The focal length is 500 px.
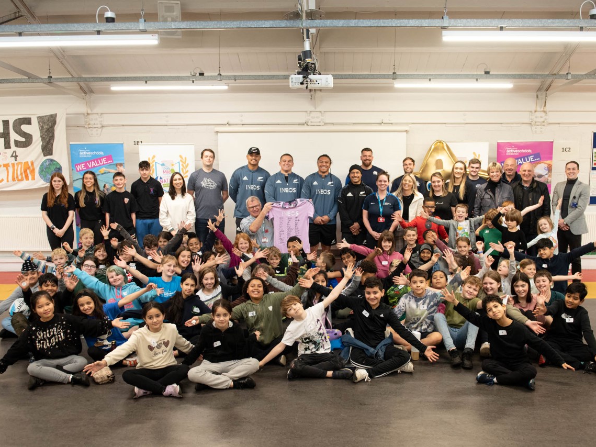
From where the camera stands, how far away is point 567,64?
32.1 ft

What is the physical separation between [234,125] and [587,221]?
290 inches

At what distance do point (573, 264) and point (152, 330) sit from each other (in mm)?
6049

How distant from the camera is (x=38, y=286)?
5545mm

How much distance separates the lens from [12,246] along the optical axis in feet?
33.1

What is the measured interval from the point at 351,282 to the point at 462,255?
1588mm

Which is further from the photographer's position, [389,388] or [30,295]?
[30,295]

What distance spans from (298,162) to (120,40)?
4511 mm

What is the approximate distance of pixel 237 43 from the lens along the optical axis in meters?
9.10

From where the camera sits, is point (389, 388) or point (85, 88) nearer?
point (389, 388)

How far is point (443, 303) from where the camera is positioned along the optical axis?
579 centimetres

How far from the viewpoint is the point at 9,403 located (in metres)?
4.24

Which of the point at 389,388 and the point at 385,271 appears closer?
the point at 389,388

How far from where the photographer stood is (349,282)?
594 cm

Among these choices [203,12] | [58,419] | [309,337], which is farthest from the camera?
[203,12]

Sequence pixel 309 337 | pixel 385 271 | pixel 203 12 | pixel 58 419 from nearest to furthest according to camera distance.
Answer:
pixel 58 419 → pixel 309 337 → pixel 385 271 → pixel 203 12

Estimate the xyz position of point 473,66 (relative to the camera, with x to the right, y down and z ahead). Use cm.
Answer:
(343, -306, 974)

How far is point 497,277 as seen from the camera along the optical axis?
5.17 meters

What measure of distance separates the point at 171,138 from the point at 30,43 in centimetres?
399

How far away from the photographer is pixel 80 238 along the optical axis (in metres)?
7.05

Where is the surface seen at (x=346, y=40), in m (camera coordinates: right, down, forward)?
(0.88, -3.35, 9.07)

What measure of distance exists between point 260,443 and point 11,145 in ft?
29.1

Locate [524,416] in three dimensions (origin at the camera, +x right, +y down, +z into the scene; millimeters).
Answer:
(1759, 1498, 3889)
